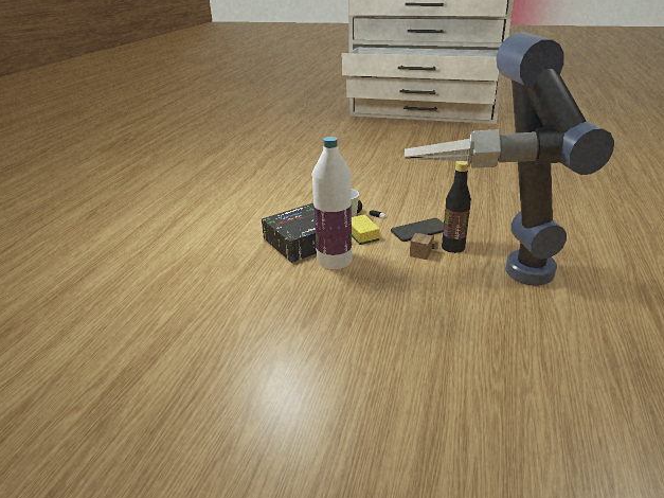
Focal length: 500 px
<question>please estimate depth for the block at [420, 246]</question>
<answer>~1.2 meters</answer>
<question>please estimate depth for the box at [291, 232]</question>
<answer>~1.2 meters</answer>
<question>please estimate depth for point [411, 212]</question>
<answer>~1.5 meters</answer>
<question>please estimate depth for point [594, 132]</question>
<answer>~0.8 meters</answer>
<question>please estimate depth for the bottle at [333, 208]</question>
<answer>~1.1 meters</answer>
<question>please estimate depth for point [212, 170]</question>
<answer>~1.8 meters</answer>
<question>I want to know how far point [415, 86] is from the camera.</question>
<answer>~2.0 meters</answer>
